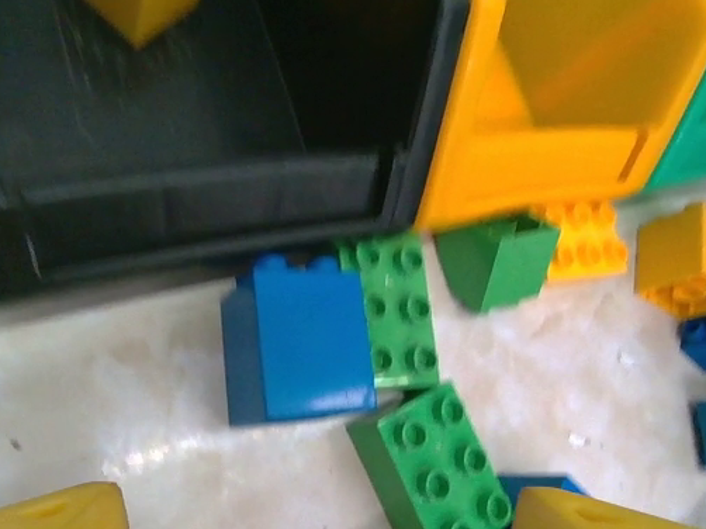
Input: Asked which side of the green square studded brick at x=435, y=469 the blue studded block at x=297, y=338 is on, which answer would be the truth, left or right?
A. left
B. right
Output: A
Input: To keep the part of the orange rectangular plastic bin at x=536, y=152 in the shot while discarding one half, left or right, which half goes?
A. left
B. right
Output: A
